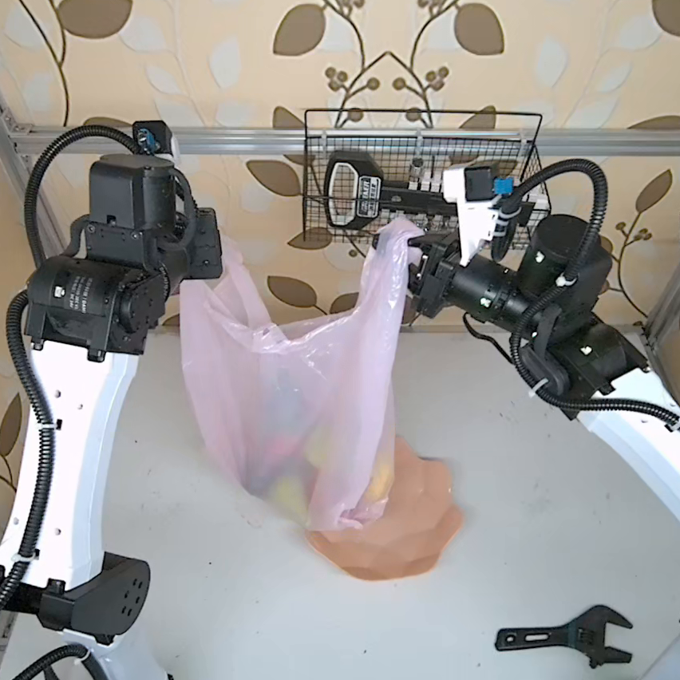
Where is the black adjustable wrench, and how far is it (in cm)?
(587, 630), 83.4 cm
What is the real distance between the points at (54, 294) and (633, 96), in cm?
88.4
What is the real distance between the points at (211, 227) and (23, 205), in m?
0.166
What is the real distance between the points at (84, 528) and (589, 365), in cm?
43.9
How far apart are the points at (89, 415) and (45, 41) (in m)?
0.708
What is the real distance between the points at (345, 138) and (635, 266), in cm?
62.0
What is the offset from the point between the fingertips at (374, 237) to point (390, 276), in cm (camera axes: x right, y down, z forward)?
1.5, 4.6, -2.2
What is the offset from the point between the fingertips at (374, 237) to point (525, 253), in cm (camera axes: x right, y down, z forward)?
12.8, 4.2, -10.6
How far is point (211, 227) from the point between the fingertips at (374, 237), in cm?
17.3
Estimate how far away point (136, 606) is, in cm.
51.8
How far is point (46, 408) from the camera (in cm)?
42.3
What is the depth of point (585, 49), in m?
0.844
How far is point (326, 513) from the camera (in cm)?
74.3
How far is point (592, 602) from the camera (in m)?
0.855
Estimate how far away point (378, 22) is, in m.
0.817
